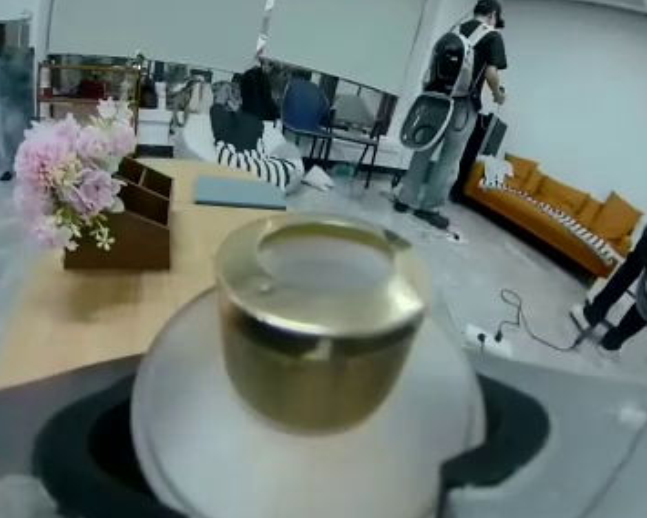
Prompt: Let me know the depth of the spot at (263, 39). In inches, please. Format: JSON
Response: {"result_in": 67}

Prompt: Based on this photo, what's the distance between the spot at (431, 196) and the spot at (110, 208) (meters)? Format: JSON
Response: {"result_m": 2.13}

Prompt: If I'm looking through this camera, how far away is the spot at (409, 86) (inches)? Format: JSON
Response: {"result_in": 98}

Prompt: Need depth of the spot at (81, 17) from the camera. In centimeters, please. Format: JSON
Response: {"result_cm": 100}

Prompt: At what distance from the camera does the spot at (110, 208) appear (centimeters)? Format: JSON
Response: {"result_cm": 23}

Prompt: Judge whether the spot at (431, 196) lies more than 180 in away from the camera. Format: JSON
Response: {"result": false}

